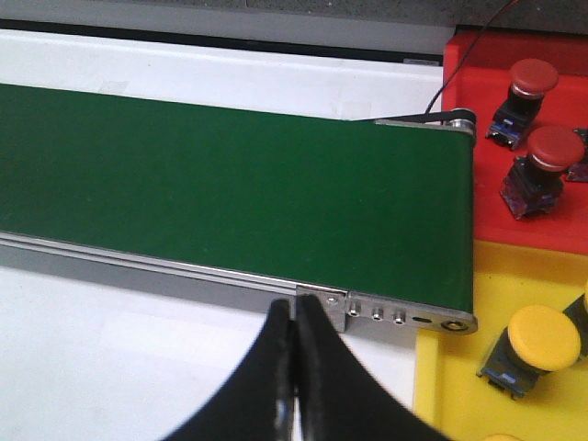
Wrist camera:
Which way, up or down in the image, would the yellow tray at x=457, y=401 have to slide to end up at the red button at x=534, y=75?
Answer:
Up.
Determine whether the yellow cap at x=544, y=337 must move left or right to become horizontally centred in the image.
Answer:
Left.
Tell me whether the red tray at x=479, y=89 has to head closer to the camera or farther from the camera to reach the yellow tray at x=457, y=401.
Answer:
Closer.
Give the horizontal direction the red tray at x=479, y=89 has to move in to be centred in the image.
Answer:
Left.
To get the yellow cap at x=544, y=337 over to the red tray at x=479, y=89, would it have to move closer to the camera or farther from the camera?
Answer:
Farther.
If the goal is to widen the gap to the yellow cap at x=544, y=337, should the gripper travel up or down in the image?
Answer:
Up.
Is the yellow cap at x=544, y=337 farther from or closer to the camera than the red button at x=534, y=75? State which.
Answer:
Closer.
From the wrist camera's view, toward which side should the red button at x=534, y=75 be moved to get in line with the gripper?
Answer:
Left.
